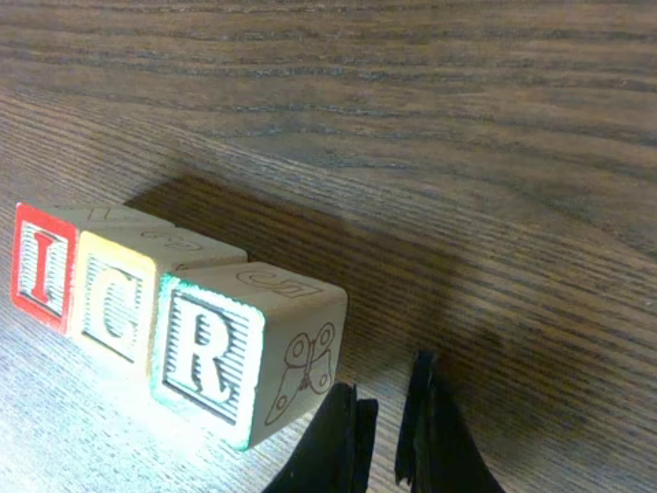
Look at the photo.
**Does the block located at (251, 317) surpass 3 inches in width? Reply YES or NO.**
NO

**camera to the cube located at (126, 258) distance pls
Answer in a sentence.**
Looking through the camera, the cube located at (126, 258) is about 4.0 inches away.

